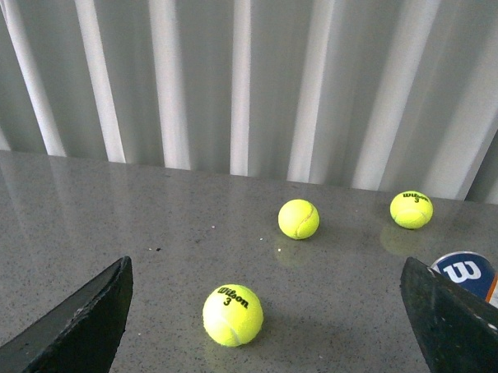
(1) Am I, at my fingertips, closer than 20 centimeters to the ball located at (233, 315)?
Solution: No
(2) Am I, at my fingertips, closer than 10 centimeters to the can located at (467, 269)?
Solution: No
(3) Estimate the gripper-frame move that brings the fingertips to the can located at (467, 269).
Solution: Right 24.2 centimeters, down 16.7 centimeters and forward 18.8 centimeters
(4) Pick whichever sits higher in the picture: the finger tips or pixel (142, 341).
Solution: The finger tips
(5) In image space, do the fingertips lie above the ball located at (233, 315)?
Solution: Yes
